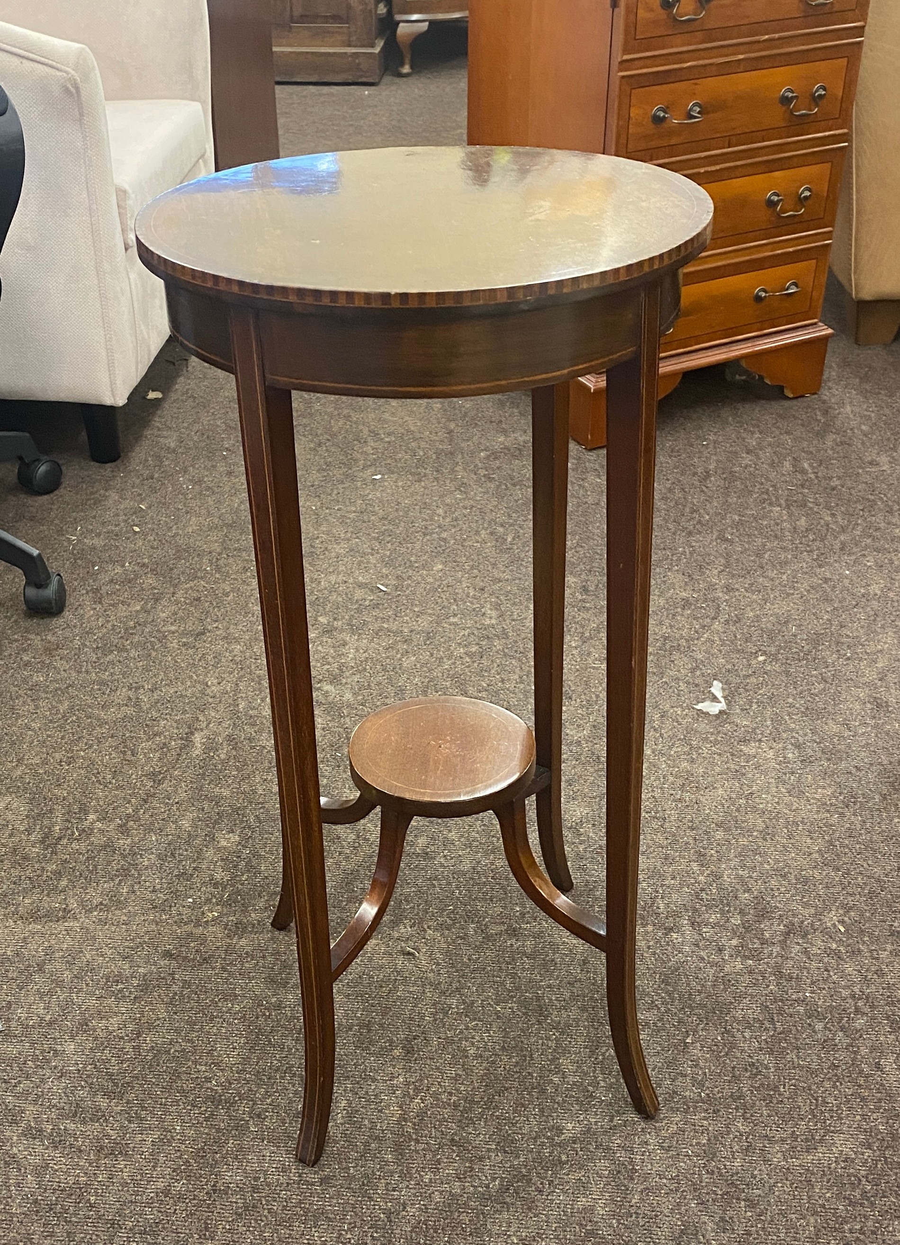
Lengthwise, the tapered table leg at pixel 288,700 comes in at around 2 feet.
The camera sees the table apron at pixel 425,344 at a depth of 4 feet.
In this image, the depth of the tapered table leg at pixel 288,700 is roughly 5 feet.
